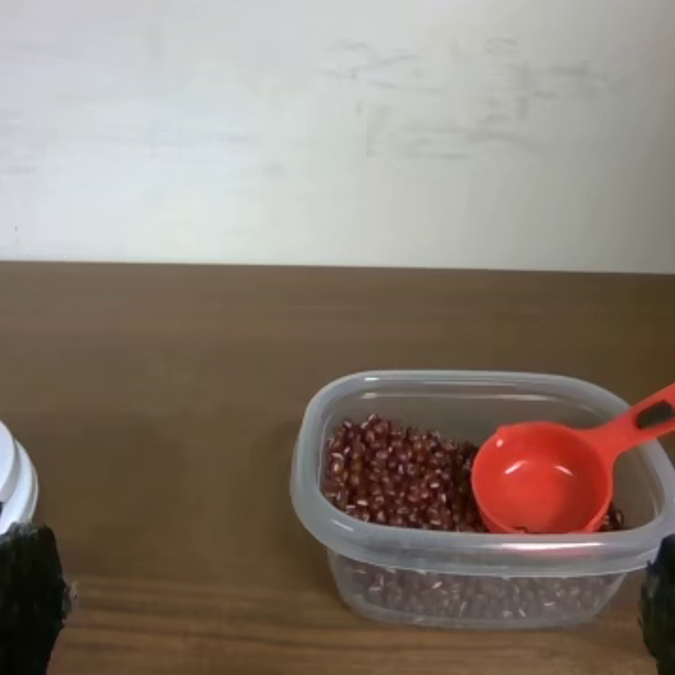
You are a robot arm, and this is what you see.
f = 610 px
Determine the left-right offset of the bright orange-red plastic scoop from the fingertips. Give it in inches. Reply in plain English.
I'd say 3.4 inches right.
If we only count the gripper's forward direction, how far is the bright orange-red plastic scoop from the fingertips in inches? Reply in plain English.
Approximately 6.5 inches.
